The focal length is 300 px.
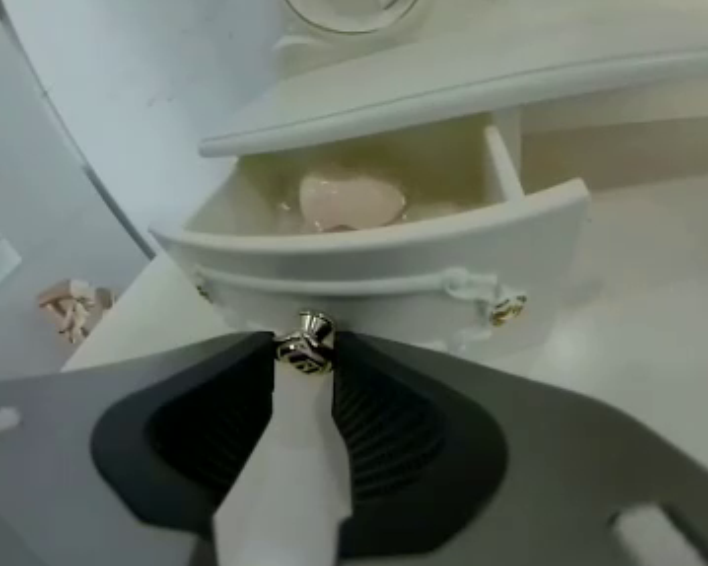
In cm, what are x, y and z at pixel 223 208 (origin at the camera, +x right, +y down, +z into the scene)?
(-7.8, -4.2, 16.3)

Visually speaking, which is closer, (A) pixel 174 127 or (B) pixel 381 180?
(B) pixel 381 180

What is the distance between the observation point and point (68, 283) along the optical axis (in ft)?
1.371

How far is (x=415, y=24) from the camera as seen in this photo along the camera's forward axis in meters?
0.161

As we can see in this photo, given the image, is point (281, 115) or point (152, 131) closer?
point (281, 115)

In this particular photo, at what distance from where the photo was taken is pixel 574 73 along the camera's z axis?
0.277 ft

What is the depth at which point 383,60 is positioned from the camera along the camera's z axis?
0.519 feet

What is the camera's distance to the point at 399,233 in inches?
3.55

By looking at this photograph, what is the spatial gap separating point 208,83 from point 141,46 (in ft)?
0.419

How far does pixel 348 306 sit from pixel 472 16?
8.26 inches

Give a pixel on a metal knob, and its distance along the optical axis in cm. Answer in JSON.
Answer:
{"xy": [302, 342], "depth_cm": 11.5}

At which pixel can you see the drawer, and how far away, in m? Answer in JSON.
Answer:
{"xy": [367, 259], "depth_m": 0.097}

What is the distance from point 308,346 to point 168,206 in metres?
0.553

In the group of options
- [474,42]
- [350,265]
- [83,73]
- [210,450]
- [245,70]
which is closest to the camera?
[210,450]

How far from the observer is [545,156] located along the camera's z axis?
0.615ft

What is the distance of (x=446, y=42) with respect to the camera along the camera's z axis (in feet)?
0.491

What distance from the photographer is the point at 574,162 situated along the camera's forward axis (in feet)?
0.570

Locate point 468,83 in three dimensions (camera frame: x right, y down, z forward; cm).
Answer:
(4.8, -7.4, 9.6)

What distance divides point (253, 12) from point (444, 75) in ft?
0.794
